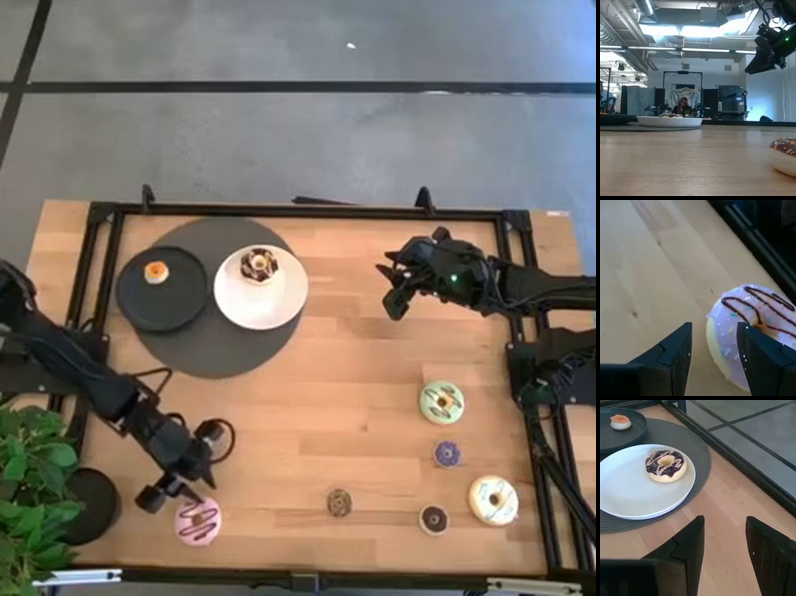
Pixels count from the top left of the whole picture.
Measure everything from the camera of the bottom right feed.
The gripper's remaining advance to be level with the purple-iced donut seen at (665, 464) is 25.4 centimetres.
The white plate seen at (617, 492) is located 28.5 centimetres from the end effector's fingertips.
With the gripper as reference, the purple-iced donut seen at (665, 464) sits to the left.
